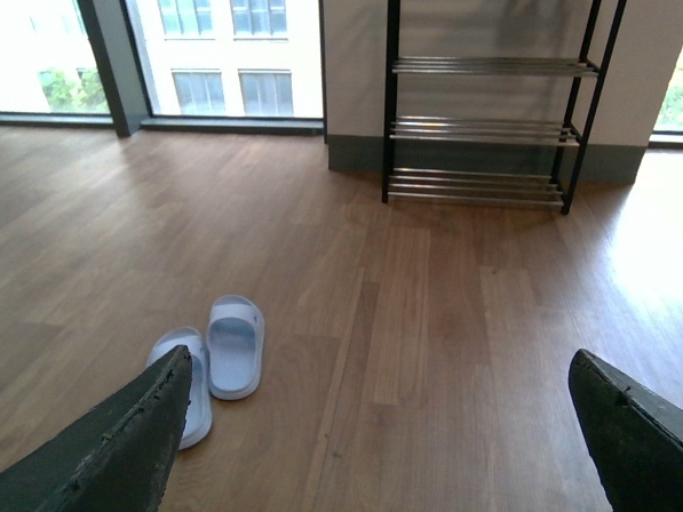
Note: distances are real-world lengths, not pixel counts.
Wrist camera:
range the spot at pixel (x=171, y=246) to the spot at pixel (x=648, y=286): 1.082 m
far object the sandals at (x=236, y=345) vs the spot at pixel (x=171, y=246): the spot at pixel (x=171, y=246)
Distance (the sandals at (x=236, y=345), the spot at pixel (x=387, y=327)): 0.280 m
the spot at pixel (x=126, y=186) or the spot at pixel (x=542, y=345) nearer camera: the spot at pixel (x=542, y=345)
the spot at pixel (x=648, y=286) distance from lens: 0.970 m
